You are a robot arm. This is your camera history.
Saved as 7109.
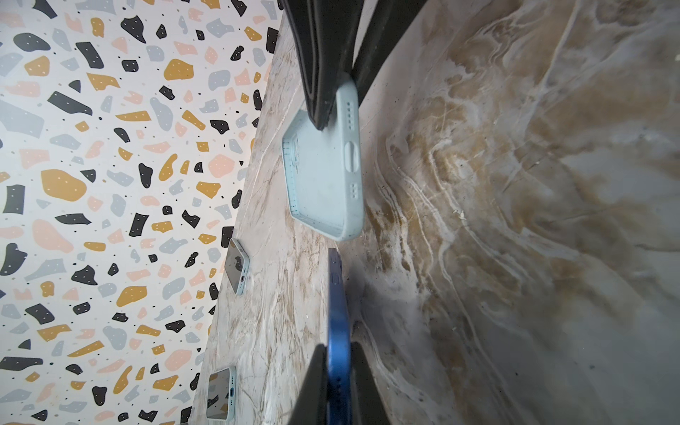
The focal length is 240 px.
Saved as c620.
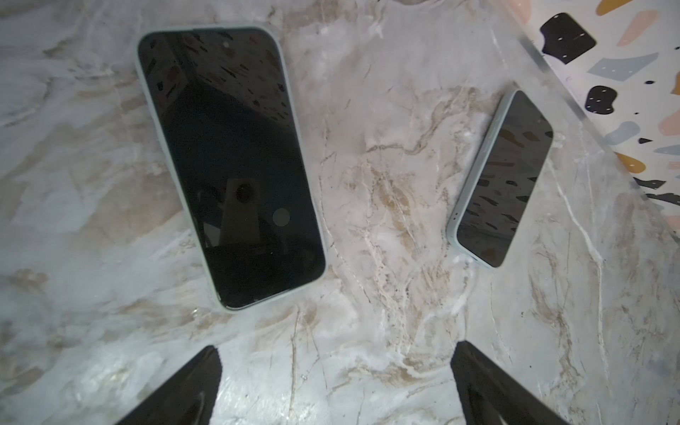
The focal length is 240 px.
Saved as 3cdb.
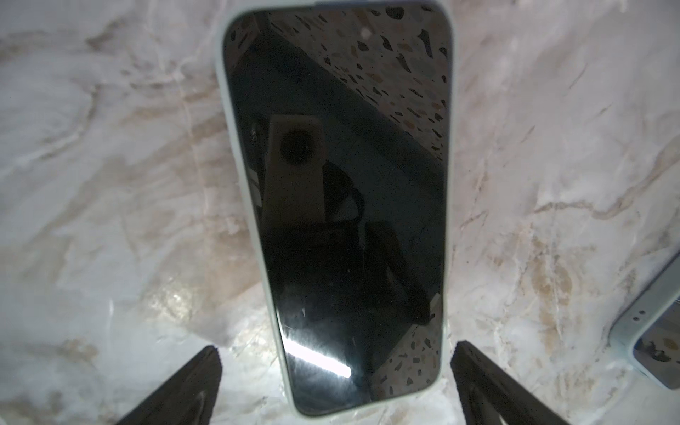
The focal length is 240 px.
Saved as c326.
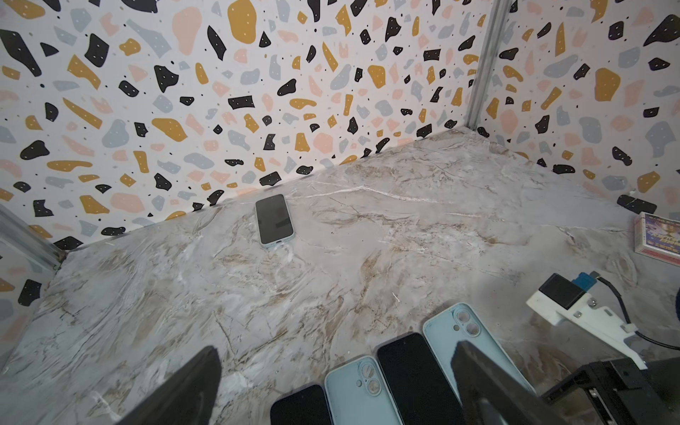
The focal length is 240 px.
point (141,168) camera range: 53.7 cm
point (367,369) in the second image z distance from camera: 19.5 cm
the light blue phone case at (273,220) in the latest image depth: 53.2 cm
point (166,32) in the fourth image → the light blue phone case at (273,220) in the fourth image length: 37.4 cm
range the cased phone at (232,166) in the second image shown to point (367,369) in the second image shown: 17.5 cm
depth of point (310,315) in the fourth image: 38.4 cm
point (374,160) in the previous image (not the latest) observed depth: 8.1 cm
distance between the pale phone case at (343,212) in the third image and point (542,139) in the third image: 9.4 cm
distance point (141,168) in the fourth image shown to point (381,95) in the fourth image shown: 60.7 cm
